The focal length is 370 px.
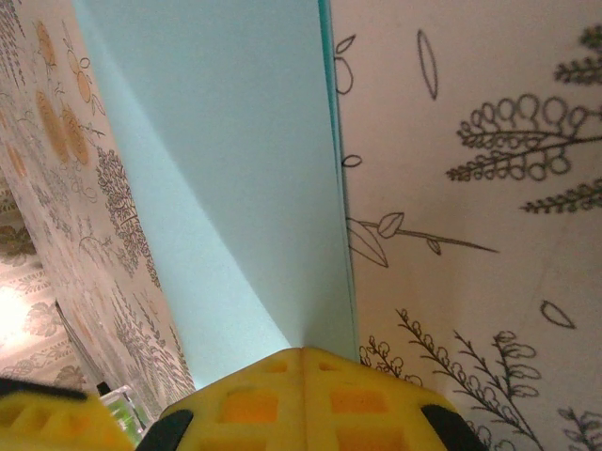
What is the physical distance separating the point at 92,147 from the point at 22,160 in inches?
8.47

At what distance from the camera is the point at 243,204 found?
8.8cm

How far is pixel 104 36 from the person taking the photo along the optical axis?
0.110 metres

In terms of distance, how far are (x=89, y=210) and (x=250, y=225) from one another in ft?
0.513

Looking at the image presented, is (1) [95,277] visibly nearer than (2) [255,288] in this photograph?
No

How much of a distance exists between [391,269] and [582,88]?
36mm

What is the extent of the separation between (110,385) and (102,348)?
11.1 centimetres

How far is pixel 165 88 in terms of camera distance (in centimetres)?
9.5

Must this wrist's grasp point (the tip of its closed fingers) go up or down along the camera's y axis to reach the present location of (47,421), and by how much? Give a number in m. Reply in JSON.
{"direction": "down", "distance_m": 0.038}

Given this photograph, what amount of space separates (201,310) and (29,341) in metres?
0.657

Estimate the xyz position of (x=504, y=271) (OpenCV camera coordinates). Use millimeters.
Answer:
(27, 6, 49)

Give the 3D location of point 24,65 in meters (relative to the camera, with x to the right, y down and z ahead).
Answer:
(-0.147, -0.085, 0.192)

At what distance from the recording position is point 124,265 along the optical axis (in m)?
0.191

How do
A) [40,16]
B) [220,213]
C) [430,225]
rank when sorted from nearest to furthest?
[430,225]
[220,213]
[40,16]

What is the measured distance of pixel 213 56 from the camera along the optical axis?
76 millimetres

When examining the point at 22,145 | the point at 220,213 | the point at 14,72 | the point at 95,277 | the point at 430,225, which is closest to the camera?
the point at 430,225

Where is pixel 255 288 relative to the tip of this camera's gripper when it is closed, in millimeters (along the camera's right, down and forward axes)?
(-14, -19, 5)

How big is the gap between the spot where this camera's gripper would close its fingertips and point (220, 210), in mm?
46

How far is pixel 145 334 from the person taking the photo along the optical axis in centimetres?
21.3

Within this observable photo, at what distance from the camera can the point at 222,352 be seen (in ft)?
0.436

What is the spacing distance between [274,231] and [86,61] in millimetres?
103

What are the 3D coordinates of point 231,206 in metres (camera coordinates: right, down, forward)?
(-0.018, -0.005, 0.091)

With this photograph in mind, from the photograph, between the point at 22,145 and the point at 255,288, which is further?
the point at 22,145

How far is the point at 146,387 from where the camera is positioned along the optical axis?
0.273 m

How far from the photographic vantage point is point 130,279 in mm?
192

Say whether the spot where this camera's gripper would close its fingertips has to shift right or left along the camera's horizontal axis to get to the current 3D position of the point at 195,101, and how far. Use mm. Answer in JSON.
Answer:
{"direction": "left", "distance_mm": 27}

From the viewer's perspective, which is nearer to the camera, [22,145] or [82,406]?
[82,406]
